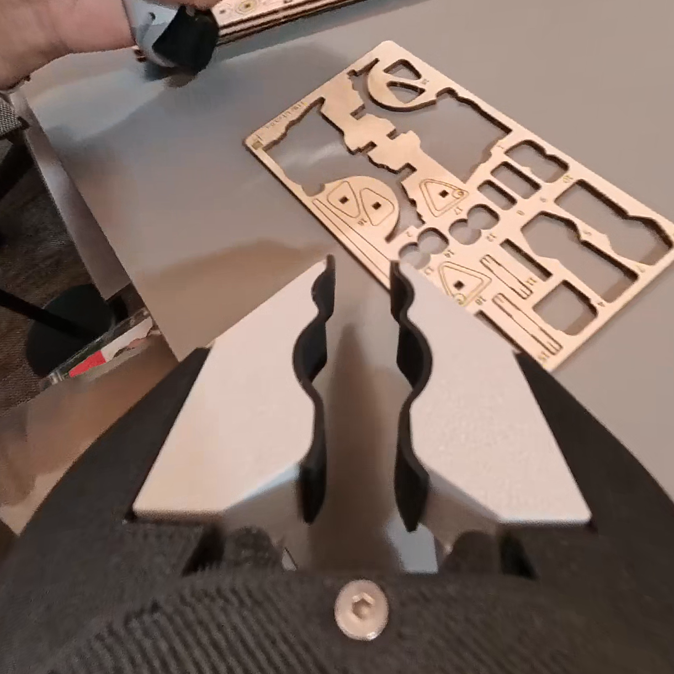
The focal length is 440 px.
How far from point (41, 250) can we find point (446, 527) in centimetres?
144.0

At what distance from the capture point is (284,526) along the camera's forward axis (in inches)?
2.98

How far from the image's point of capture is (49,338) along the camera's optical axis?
3.562ft

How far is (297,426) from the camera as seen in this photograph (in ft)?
0.258

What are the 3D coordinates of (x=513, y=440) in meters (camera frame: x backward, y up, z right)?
(-0.074, -0.017, 0.030)

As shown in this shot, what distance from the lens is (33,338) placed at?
109.5cm

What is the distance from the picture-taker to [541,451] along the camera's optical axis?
7.2 centimetres

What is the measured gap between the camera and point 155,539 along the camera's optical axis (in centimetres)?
6.5

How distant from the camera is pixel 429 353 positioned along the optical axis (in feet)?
0.306

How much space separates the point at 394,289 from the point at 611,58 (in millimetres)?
163

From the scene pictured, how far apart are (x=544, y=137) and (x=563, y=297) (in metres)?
0.074

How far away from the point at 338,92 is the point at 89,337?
103.5 centimetres

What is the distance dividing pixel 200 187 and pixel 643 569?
20.7cm

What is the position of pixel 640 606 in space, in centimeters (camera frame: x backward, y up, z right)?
(-5.4, -3.2, 3.7)

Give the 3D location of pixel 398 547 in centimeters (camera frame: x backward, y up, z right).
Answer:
(-13.8, -6.3, 1.9)

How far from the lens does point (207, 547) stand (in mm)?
65

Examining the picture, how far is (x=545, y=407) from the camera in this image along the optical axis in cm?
8.0
